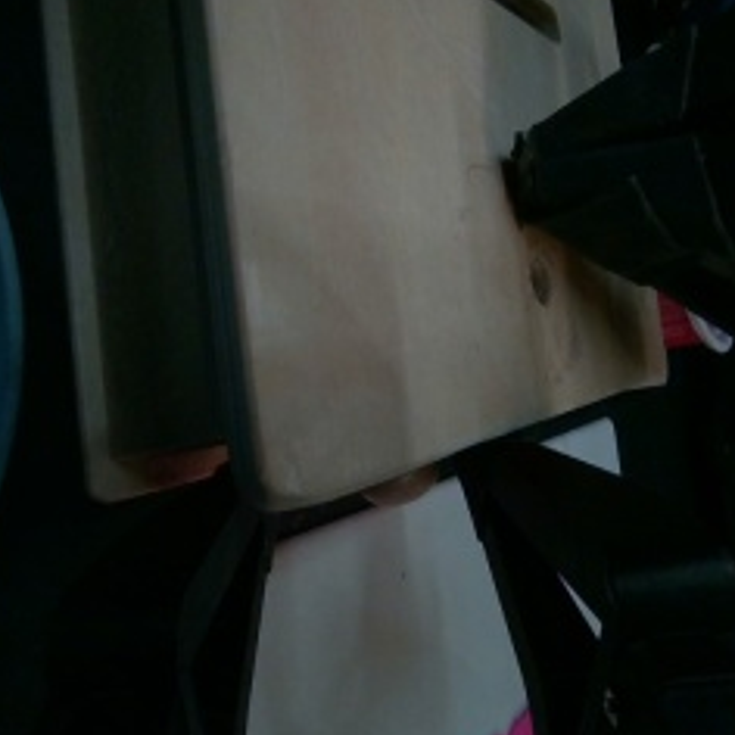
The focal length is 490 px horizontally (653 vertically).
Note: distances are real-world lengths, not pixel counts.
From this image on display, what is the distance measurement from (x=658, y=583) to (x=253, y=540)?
8.5cm

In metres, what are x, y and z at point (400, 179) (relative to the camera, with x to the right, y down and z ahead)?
(0.006, -0.026, 0.090)

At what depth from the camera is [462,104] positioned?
4.13 inches

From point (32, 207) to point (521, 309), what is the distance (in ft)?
0.46

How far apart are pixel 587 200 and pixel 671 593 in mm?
61

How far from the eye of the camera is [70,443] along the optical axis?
0.14 meters

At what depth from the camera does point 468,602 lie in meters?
0.24

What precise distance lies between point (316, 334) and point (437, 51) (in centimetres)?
5.8

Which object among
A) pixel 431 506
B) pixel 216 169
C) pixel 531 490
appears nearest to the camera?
pixel 216 169

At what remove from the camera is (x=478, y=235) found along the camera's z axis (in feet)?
0.34

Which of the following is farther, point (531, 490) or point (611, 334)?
point (611, 334)

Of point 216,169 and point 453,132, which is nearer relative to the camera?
point 216,169

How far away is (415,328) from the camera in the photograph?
0.292 ft

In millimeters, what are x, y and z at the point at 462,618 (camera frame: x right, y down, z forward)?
(46, 91, 237)

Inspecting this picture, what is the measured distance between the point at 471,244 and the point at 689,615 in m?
0.06

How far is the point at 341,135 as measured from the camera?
0.08 m

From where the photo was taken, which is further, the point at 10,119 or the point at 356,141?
the point at 10,119

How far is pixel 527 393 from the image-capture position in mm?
111

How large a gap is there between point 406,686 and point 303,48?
19.6cm

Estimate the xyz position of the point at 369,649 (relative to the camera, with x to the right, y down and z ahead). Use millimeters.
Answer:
(1, 87, 200)

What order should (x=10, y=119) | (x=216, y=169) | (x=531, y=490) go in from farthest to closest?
1. (x=10, y=119)
2. (x=531, y=490)
3. (x=216, y=169)

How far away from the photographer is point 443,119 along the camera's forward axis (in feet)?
0.33

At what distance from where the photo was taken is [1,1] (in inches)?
5.53
